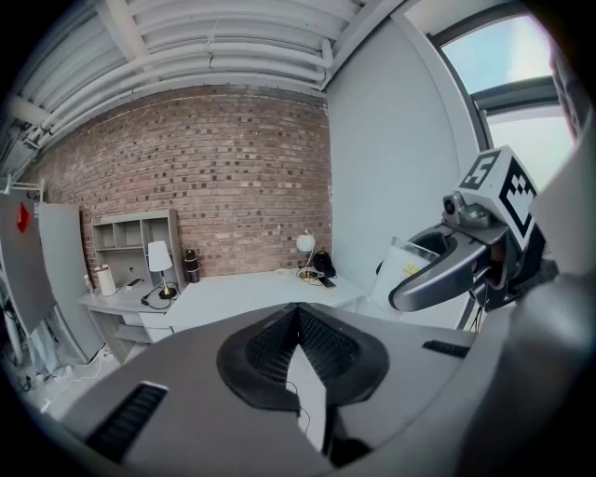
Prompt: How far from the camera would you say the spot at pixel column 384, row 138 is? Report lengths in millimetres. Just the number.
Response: 694

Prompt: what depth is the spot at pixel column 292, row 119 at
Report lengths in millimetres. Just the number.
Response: 1079

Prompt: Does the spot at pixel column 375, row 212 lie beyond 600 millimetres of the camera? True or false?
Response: true

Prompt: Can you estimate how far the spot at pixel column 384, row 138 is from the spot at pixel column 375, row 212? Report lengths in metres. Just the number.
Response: 0.493

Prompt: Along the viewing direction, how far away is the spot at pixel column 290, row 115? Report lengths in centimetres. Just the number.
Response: 106.3

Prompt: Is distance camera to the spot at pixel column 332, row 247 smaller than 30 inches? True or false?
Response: false

